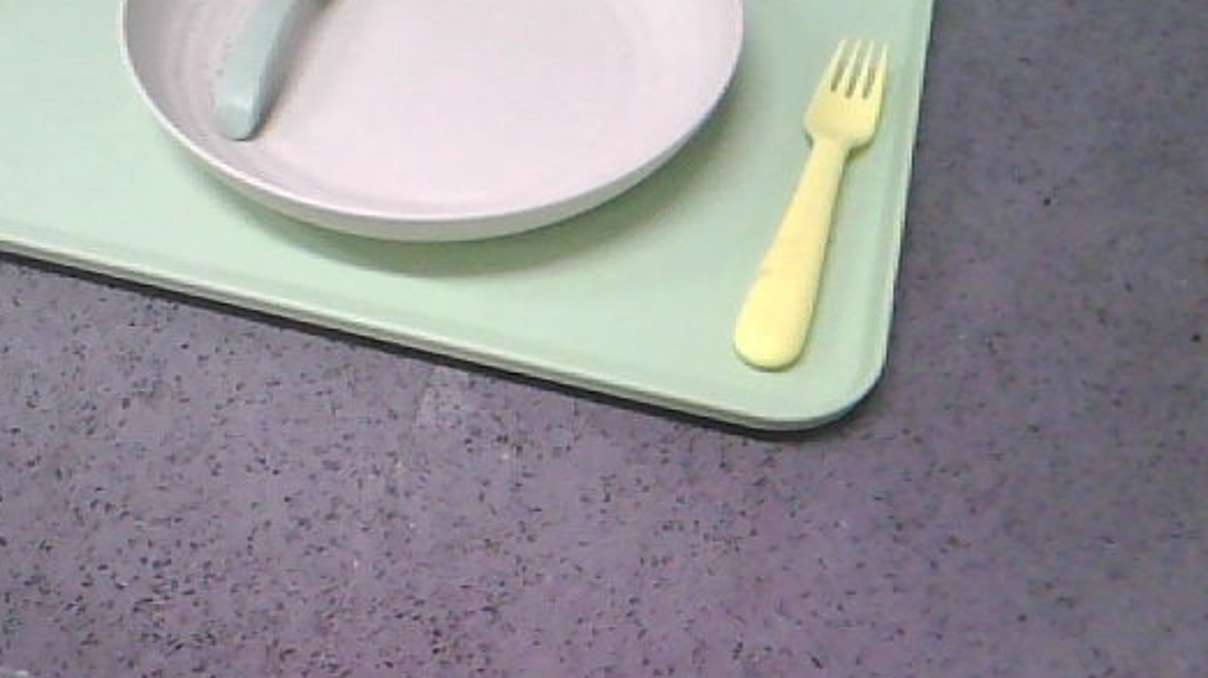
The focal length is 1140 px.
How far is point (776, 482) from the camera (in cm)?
34.4
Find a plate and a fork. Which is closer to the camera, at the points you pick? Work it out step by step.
Plate: at (445, 112), depth ≈ 42.4 cm
Fork: at (774, 325), depth ≈ 36.3 cm
Depths: 36.3 < 42.4
Closer to the camera: fork
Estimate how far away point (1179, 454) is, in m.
0.350
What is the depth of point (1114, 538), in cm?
33.5
